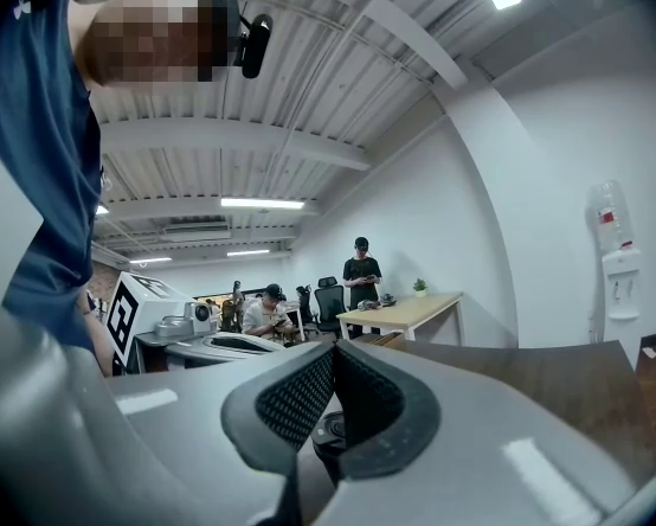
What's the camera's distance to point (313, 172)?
273.5 centimeters.

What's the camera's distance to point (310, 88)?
111.1 centimeters.

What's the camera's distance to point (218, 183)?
242.2 centimeters.

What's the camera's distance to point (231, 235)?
426.6 centimeters.

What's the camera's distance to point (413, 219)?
197.7 centimeters.

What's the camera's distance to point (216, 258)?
461.2 centimeters.

